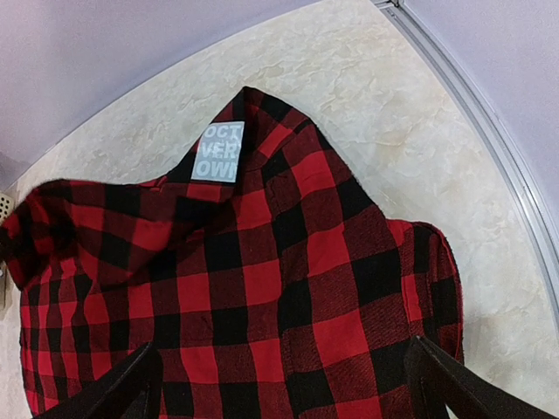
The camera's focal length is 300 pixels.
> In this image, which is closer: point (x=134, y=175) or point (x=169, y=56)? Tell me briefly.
Looks like point (x=134, y=175).
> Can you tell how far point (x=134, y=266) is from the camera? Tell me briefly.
Around 30.3 centimetres.
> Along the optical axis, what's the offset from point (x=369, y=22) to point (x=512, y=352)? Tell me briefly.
Something like -17.2 centimetres.
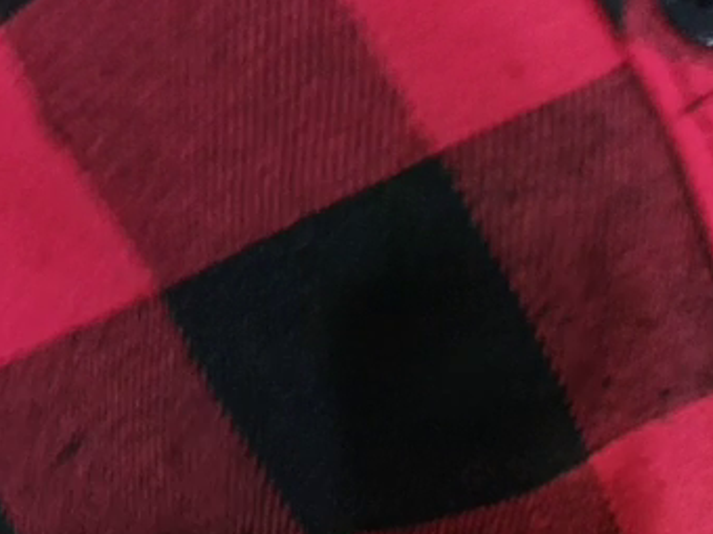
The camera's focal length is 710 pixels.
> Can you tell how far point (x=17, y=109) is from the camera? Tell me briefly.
Around 9.6 centimetres.
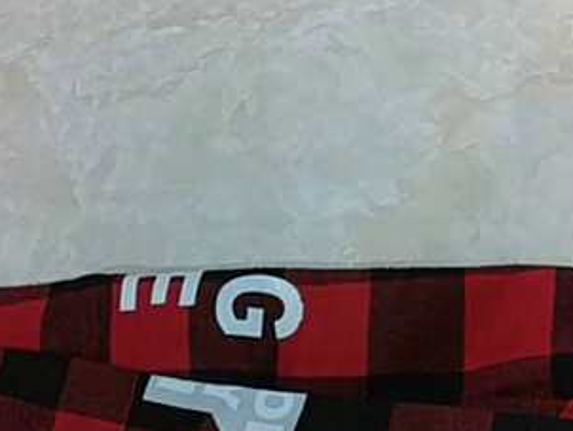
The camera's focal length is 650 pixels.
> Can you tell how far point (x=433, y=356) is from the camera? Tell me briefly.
Around 23.8 centimetres.
